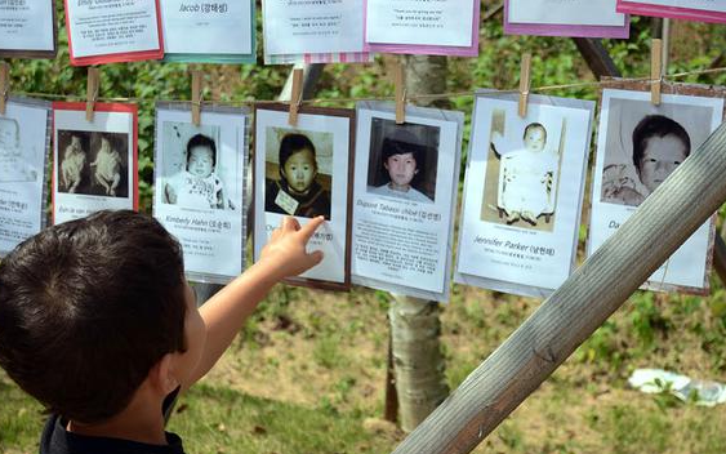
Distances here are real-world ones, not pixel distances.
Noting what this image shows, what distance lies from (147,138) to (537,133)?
513 centimetres

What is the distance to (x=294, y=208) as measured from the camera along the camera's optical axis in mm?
2620

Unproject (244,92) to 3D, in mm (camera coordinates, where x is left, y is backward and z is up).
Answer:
(860, -7886, 977)

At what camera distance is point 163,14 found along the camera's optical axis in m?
2.66

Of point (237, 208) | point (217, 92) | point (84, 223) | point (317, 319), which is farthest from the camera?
point (217, 92)

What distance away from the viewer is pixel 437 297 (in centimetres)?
250

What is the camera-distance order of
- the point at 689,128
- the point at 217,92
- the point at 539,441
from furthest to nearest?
1. the point at 217,92
2. the point at 539,441
3. the point at 689,128

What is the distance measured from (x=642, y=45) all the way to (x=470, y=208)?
6118 mm

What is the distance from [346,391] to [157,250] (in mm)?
4582

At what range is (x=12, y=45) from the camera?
2876 mm

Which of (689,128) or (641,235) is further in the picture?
(689,128)

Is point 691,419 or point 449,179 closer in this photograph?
point 449,179

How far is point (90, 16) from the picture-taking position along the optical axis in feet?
8.99

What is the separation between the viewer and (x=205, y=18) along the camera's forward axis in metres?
2.63

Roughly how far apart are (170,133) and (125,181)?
0.65 ft

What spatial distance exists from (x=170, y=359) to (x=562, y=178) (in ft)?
3.47

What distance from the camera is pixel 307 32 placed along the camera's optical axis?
2.54m

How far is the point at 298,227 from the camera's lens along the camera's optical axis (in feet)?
8.31

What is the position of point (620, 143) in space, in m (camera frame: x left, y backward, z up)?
(-0.56, -2.34, 0.18)

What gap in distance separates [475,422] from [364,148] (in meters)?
0.82

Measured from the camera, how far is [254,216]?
269 centimetres

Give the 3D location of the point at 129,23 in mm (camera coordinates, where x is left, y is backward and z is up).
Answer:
(576, -2690, 501)

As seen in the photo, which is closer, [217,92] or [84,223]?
[84,223]
